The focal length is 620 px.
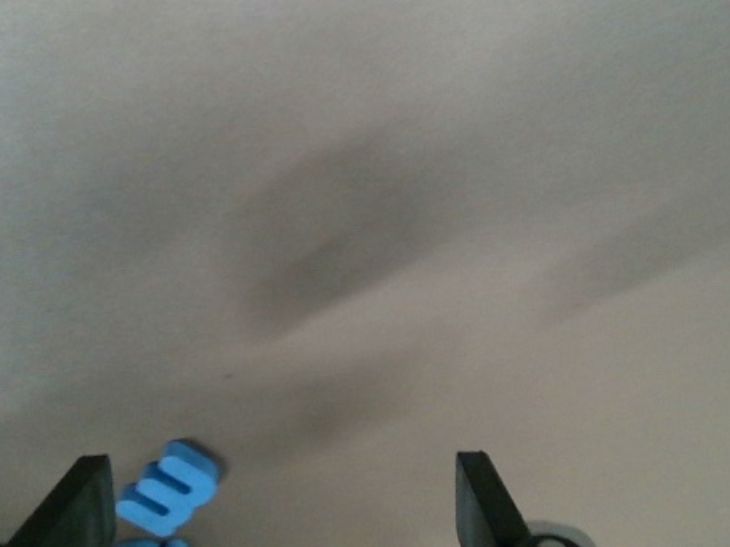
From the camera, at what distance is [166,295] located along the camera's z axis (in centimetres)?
19.2

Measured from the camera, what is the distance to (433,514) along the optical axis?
249 millimetres

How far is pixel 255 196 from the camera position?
0.180 metres

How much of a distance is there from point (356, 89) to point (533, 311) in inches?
3.72

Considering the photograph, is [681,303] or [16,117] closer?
[16,117]

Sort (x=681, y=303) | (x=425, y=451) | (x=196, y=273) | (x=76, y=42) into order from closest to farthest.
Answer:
(x=76, y=42) < (x=196, y=273) < (x=681, y=303) < (x=425, y=451)

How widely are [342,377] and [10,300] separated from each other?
109 millimetres

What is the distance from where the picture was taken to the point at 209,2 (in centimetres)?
15.4

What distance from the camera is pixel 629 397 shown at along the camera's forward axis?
23.0cm

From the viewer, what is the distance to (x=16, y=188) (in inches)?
6.73

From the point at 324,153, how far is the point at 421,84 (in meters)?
0.033

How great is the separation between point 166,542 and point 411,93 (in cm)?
19.3

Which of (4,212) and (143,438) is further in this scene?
(143,438)

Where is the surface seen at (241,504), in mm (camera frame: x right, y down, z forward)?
(-47, 88, 237)

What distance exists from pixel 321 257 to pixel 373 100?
0.165 feet

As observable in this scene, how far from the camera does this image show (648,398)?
0.232 meters

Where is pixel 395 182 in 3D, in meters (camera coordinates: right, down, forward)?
(0.009, -0.027, 0.182)

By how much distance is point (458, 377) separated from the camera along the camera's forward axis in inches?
8.61

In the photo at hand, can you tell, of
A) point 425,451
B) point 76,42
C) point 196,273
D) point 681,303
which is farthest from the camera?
point 425,451

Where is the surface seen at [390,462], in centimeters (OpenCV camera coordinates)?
(0.9, 7.0, 23.4)

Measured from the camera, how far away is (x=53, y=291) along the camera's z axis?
187mm

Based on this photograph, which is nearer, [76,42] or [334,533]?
[76,42]

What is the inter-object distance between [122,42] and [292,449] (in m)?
0.148
